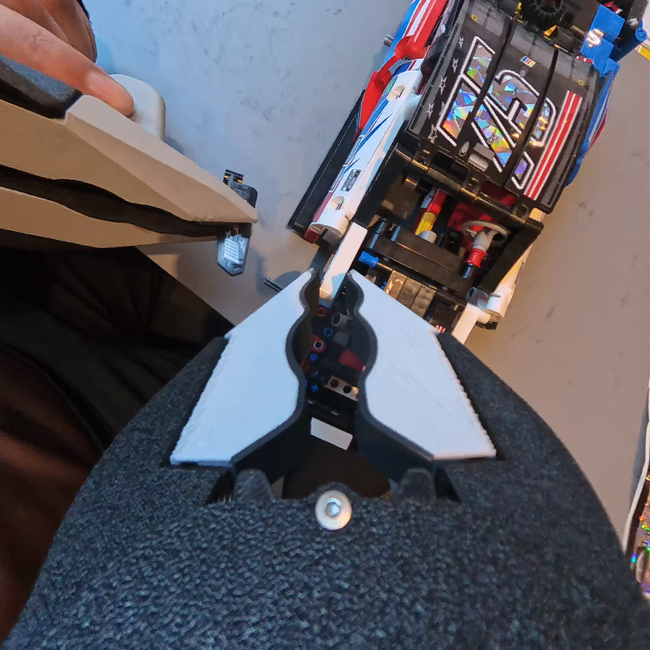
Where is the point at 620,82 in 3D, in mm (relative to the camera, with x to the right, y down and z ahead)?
(207, -170, 206)

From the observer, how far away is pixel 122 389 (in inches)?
11.13

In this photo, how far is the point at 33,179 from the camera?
0.376 feet

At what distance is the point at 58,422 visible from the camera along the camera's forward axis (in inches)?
9.63

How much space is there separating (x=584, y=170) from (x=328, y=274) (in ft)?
0.67

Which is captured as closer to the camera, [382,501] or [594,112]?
[382,501]

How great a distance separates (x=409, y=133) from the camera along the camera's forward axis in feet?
0.41

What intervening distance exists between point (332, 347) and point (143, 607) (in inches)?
4.93

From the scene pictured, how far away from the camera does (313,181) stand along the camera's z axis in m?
0.19

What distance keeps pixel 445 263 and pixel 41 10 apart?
18.2 cm

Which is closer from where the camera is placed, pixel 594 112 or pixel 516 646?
pixel 516 646

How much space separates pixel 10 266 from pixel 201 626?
337mm

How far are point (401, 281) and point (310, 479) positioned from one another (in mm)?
142

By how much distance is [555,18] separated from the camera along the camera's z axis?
145mm

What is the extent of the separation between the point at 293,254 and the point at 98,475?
15.1 cm

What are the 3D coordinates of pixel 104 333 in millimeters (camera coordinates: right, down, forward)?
(-200, 7, 299)

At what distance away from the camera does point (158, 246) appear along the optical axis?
0.19m

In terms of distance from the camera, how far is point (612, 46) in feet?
0.50

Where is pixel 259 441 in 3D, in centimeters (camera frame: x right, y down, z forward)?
(-1.3, 2.4, 6.8)

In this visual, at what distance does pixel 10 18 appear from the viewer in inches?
3.60

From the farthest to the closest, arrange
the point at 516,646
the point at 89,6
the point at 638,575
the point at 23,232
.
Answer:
the point at 638,575 > the point at 89,6 > the point at 23,232 > the point at 516,646

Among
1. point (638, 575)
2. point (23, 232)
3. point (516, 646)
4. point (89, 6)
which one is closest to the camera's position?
point (516, 646)

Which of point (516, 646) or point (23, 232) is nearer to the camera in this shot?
point (516, 646)
